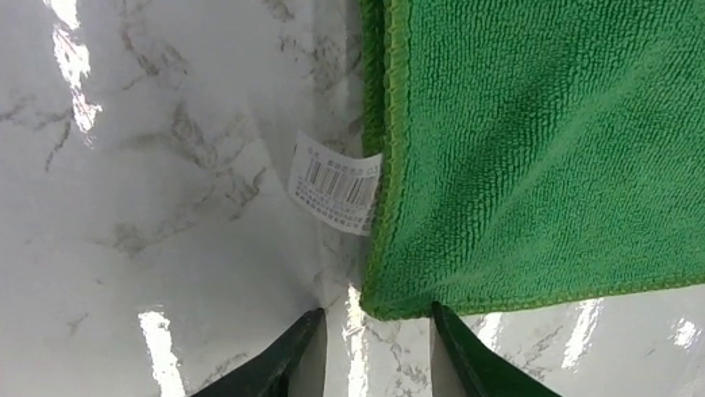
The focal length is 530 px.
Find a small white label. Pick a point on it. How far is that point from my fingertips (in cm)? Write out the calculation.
Where the fingertips would meet: pixel (374, 321), depth ≈ 14.9 cm
Small white label: pixel (335, 185), depth ≈ 11.3 cm
Forward = object depth - fingertip depth = 11.3 - 14.9 = -3.6 cm
Right of the fingertips ≈ -0.8 cm
Down from the fingertips ≈ -3.3 cm
Total distance = √(forward² + right² + down²) = √((-3.6)² + (-0.8)² + (-3.3)²) = 4.9 cm
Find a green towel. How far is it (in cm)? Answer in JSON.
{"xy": [584, 96], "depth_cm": 11.6}
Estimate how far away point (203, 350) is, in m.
0.145
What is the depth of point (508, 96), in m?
0.116
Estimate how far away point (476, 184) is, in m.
0.122
